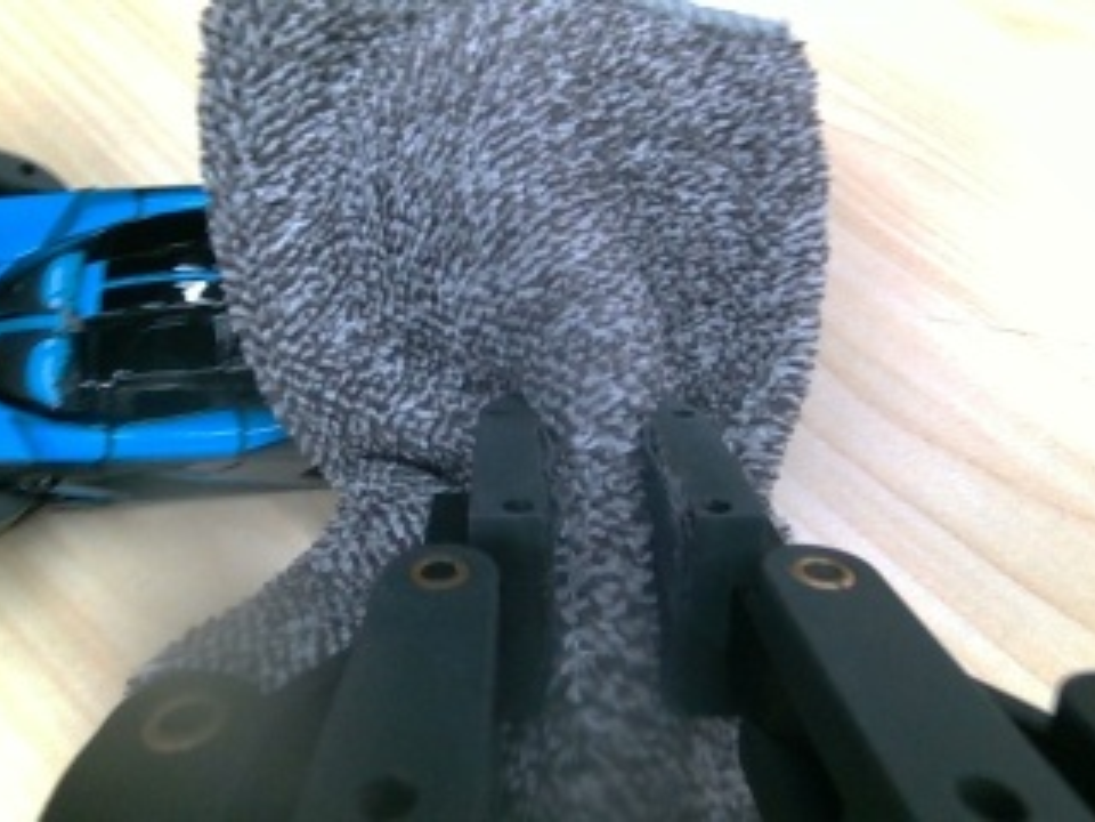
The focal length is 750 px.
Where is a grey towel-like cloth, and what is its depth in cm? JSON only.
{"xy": [518, 176], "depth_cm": 9.8}
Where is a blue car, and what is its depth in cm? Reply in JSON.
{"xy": [49, 378], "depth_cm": 14.2}
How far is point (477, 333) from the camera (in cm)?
9.8
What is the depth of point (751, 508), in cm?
7.4
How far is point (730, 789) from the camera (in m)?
0.081
